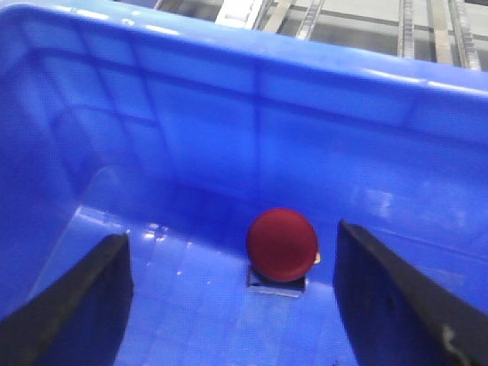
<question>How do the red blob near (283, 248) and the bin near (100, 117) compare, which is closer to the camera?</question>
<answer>the red blob</answer>
